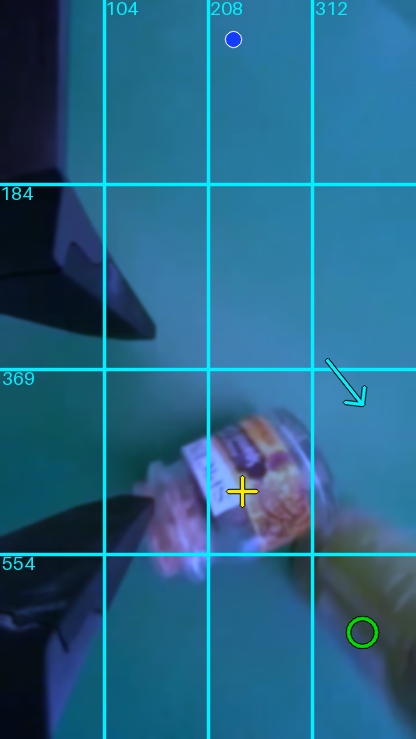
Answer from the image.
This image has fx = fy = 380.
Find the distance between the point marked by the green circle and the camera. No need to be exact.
101 millimetres
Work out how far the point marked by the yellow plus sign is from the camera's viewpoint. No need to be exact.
103 millimetres
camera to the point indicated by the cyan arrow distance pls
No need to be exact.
158 millimetres
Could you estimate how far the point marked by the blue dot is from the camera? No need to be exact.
152 millimetres
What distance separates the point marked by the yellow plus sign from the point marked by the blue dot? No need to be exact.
177 millimetres
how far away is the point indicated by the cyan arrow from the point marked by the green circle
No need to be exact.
84 millimetres
